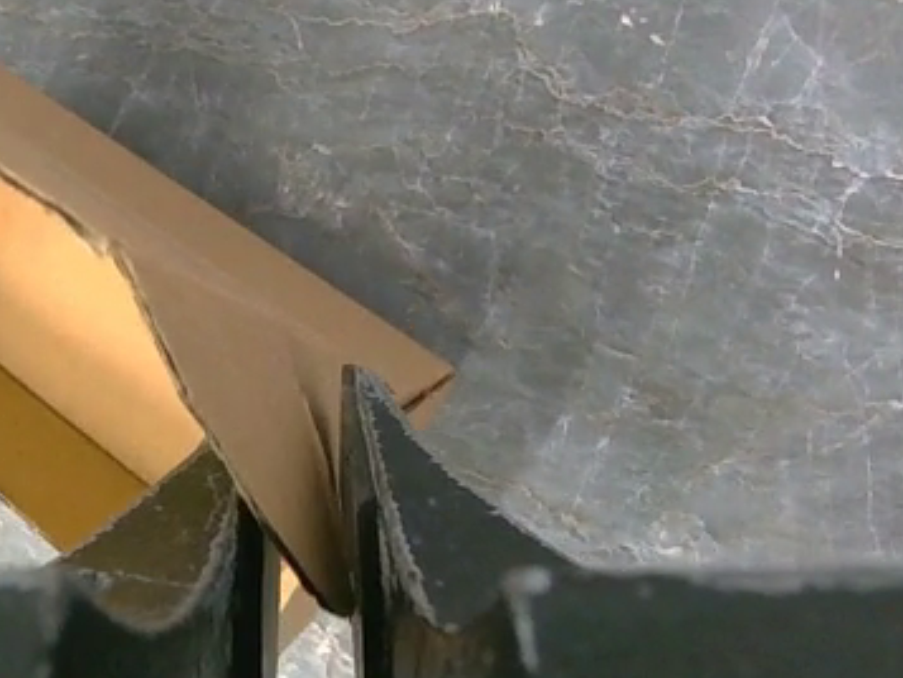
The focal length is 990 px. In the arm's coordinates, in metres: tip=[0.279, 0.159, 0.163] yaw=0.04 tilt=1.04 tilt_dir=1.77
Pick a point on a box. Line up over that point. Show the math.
Box: at (51, 307)
Where the gripper would land: (441, 394)
Gap right in the picture ≈ -0.123 m
Gap up in the picture ≈ 0.029 m
Picture right, in the arm's axes = (cos(yaw), sin(yaw)) = (cos(0.04), sin(0.04)) = (0.999, 0.040)
Picture up, in the arm's axes = (-sin(yaw), cos(yaw)) = (-0.040, 0.999)
Move = gap right × picture right + gap up × picture up = -0.123 × (0.999, 0.040) + 0.029 × (-0.040, 0.999) = (-0.124, 0.024) m
Target = tip + move = (0.279, 0.159) + (-0.124, 0.024) = (0.155, 0.183) m
Distance to move = √((-0.124)² + 0.024²) = 0.126 m
Lined up before the move (within 0.02 m)? 0.126 ≥ 0.02, so no
